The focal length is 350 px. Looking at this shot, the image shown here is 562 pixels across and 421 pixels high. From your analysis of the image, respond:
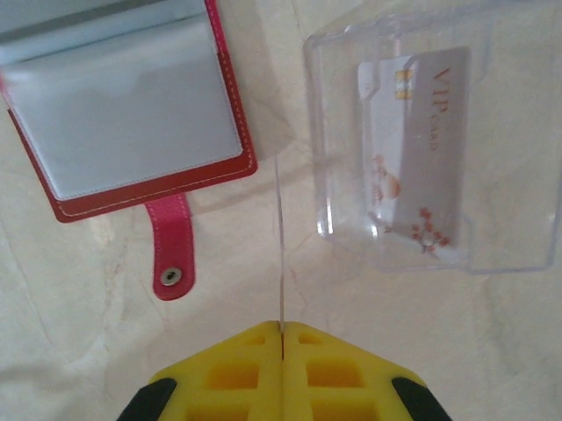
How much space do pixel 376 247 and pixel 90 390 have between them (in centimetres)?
20.2

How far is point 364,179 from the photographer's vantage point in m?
0.187

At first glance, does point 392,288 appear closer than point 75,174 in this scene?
No

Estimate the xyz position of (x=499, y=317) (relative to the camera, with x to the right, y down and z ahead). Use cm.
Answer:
(14.9, 7.1, 22.9)

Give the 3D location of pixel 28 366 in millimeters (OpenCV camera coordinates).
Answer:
(-152, 95, 209)

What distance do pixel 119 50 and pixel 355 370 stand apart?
0.504 feet

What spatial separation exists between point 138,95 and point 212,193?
0.058 meters

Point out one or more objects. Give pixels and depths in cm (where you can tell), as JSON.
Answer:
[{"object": "thin card", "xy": [280, 237], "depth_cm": 19.4}, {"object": "VIP card", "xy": [420, 159]}, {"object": "clear tray", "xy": [324, 132]}]

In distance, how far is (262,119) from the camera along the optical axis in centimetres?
17.2

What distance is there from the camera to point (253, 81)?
165mm

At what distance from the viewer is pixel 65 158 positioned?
16.1 cm

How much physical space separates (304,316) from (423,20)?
172 mm

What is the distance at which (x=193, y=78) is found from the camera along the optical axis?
155 mm

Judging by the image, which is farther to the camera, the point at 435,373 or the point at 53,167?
the point at 435,373

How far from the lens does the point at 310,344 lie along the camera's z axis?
7.8 centimetres

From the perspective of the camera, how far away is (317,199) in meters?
0.189

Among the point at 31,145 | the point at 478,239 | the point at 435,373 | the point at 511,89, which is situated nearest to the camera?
the point at 31,145

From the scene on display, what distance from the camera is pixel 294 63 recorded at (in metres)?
0.164
